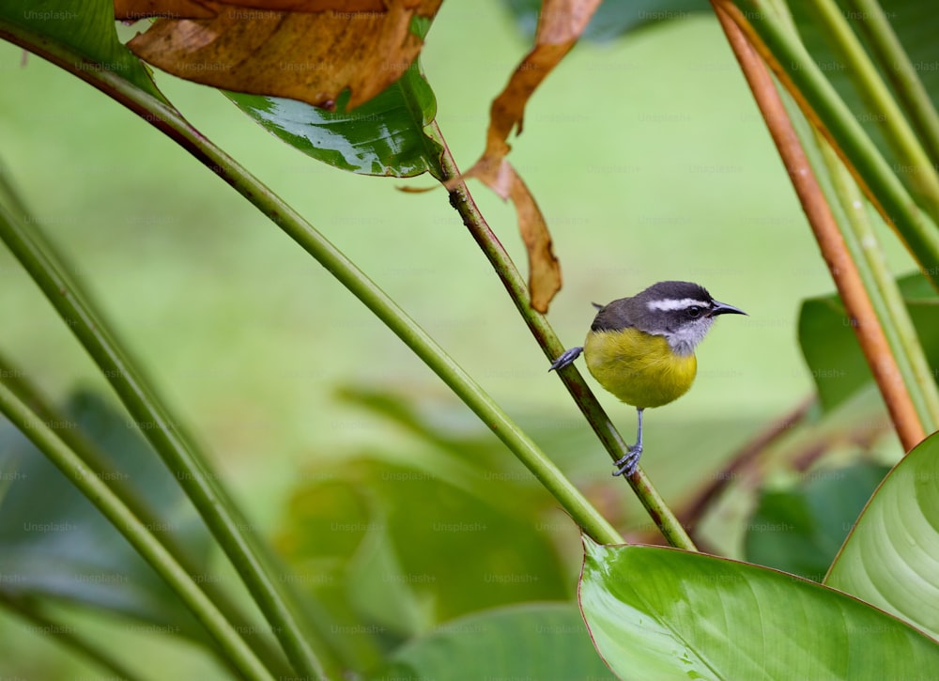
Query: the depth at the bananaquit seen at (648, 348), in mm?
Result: roughly 543 mm
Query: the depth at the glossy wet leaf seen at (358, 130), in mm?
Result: roughly 410 mm
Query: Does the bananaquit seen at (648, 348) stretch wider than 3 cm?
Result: yes
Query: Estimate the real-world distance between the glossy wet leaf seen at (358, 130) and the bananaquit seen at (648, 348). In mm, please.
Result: roughly 181 mm
